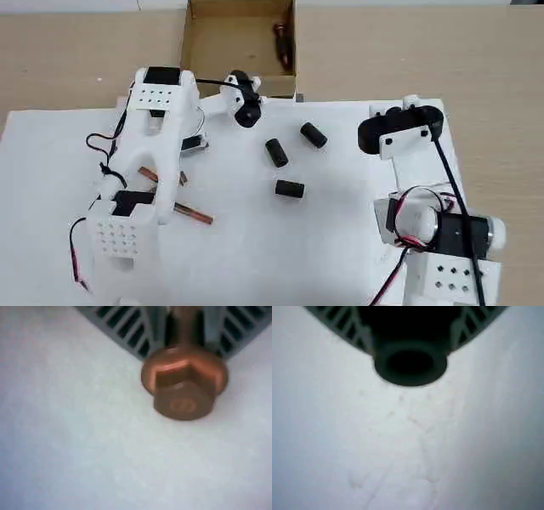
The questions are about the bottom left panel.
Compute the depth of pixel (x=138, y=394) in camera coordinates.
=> 123 mm
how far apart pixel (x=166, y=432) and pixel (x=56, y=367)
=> 84 mm
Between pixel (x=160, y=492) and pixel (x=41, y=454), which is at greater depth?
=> Pixel (x=160, y=492)
